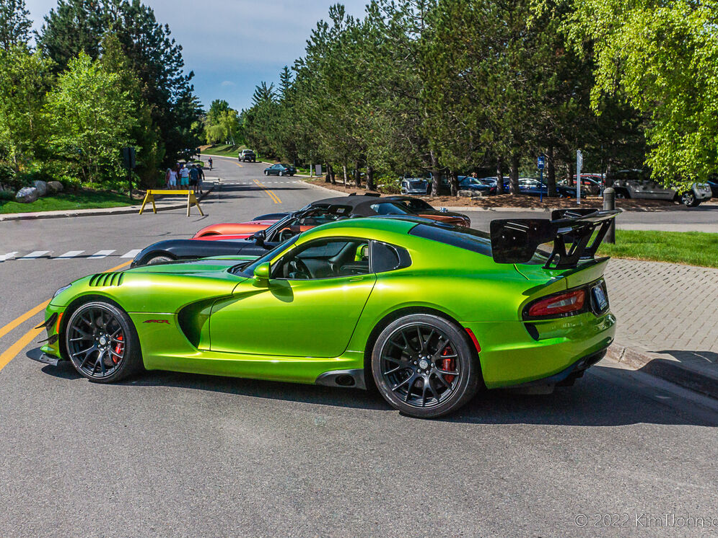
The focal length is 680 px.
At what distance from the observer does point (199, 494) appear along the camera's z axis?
141 inches

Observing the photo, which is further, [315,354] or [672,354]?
[672,354]

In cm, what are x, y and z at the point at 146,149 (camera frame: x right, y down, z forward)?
(-1441, -808, 4545)

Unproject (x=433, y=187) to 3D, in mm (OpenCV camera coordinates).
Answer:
(4349, -4760, 39858)

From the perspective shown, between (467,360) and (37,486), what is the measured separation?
270cm

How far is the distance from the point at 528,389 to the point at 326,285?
5.24 ft

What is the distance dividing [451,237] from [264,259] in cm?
168

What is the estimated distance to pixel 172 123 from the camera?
186ft

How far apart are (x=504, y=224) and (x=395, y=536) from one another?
231cm

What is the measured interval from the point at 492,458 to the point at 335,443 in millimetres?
981

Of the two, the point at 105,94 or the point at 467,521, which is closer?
the point at 467,521

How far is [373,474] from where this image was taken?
152 inches

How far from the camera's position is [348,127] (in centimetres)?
4687

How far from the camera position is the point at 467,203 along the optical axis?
110ft

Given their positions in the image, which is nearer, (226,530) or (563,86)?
(226,530)

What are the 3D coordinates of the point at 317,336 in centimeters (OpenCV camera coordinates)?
(-30, 49, 491)

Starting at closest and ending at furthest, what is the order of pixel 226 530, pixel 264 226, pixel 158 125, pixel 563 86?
pixel 226 530
pixel 264 226
pixel 563 86
pixel 158 125

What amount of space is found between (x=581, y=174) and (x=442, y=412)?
4800 centimetres

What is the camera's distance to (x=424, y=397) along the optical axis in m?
4.71

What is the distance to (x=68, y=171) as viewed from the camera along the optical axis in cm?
3514

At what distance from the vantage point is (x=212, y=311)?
17.2 ft

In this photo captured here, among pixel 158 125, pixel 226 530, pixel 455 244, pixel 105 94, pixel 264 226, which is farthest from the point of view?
pixel 158 125

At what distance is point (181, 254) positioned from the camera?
9.06 metres
